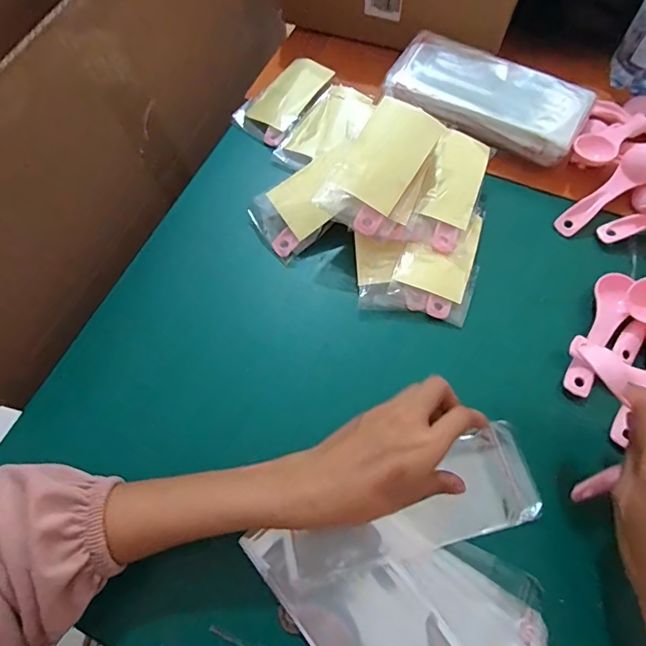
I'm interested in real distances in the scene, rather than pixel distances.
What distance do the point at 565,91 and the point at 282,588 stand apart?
19.32 inches

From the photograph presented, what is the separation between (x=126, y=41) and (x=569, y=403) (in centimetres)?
48.7

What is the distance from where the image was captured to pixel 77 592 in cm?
25.3

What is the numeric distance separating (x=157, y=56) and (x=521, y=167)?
1.218 feet

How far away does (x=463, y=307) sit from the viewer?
37.4 centimetres

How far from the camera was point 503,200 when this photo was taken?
1.355ft

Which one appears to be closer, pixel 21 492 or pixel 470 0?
pixel 21 492

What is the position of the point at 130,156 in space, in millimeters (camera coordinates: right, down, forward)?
(-192, -165, 436)

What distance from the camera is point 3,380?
0.405 m

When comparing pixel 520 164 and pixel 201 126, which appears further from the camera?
pixel 201 126

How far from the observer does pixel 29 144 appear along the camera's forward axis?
344 millimetres

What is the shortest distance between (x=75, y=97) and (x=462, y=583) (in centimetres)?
47.5

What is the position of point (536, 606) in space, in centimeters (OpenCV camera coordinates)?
(14.0, 18.5, 28.7)

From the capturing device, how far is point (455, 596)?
28.6 centimetres

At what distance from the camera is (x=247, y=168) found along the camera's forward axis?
44.5 cm

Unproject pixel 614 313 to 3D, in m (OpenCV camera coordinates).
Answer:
(0.237, -0.008, 0.357)

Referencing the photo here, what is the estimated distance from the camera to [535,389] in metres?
0.350

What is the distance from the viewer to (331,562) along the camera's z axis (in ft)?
0.989

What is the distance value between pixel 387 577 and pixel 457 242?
0.872 feet

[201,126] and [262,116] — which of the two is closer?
[262,116]

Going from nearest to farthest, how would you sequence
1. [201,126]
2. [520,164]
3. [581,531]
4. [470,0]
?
[581,531] → [520,164] → [201,126] → [470,0]

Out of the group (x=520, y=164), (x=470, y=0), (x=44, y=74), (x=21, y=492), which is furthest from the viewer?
(x=470, y=0)

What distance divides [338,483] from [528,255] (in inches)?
10.43
